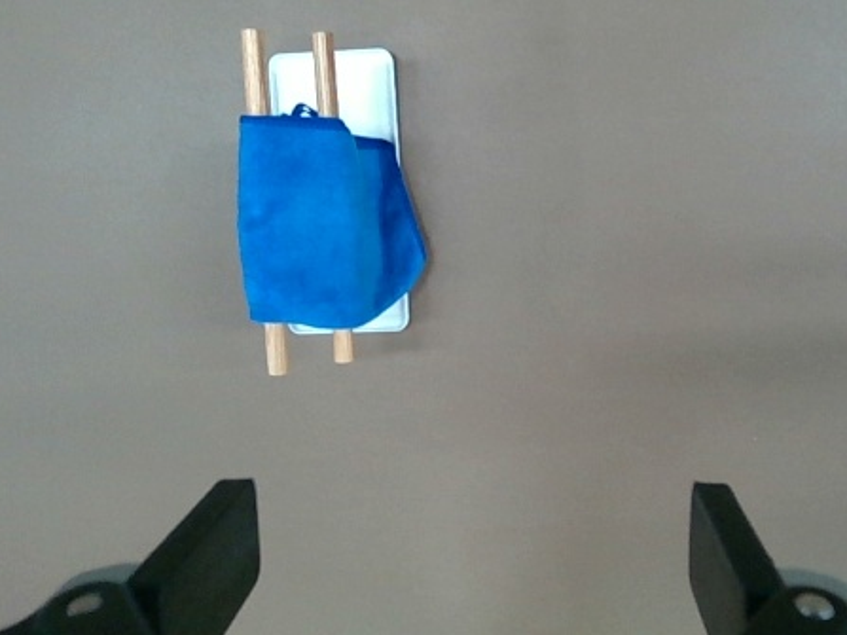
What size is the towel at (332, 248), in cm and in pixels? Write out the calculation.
Real size ≈ 15.0 cm
Endpoints: (332, 118), (332, 328)
Size in the image = 328 − 118 = 210 px
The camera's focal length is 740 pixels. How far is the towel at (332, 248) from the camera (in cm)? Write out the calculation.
Distance from the camera = focal length × real size / size in the image = 740 × 15.0 / 210 = 52.9 cm
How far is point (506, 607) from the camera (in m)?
0.674
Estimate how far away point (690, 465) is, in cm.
65.4
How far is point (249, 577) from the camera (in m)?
0.152
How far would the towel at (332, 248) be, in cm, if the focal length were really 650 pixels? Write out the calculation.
Distance from the camera = focal length × real size / size in the image = 650 × 15.0 / 210 = 46.4 cm
